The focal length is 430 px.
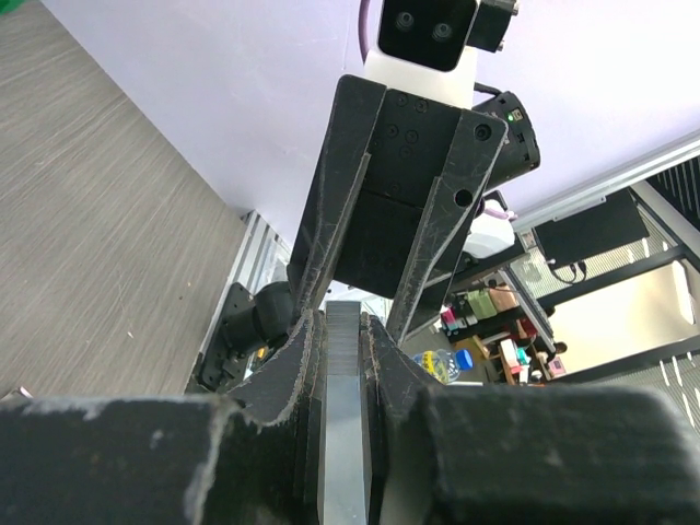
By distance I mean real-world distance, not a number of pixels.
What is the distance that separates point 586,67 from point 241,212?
66.8cm

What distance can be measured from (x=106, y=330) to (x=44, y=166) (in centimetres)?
20.7

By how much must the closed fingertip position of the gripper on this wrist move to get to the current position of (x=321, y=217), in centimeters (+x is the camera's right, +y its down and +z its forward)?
(-0.9, -3.8, 2.6)

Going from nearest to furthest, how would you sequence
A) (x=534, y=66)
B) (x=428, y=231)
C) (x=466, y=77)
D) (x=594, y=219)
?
(x=428, y=231) → (x=466, y=77) → (x=534, y=66) → (x=594, y=219)

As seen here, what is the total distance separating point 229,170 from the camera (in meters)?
0.814

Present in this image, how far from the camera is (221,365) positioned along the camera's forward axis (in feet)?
1.978

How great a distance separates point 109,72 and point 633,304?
4.193 m

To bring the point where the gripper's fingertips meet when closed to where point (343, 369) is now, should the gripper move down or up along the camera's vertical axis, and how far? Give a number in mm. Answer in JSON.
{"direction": "down", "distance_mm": 19}

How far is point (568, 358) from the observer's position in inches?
146.82

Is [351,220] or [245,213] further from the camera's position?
[245,213]

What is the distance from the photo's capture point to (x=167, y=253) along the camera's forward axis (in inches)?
24.19

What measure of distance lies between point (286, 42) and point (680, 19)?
1.946 feet

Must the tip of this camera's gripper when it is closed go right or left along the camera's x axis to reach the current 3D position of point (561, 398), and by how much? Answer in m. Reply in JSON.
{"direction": "right", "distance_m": 0.020}

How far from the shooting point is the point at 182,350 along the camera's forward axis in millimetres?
565

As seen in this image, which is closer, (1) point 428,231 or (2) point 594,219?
(1) point 428,231

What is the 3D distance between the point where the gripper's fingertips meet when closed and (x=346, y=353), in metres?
0.014

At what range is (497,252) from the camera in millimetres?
540

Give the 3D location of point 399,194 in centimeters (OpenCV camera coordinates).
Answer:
(2.4, -3.5, 21.3)

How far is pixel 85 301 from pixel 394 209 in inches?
16.27

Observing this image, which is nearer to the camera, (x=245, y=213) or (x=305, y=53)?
(x=305, y=53)

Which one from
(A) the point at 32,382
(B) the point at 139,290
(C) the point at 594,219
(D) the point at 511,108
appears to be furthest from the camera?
(C) the point at 594,219

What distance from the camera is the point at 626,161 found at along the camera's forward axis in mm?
799

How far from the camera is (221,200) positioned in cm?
79.0

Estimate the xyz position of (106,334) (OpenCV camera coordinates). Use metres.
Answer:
(-0.275, 0.078, 0.479)

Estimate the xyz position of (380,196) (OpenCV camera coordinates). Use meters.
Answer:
(0.015, -0.034, 0.215)

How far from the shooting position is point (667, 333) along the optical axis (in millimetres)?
3476

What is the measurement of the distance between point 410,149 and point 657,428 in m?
0.188
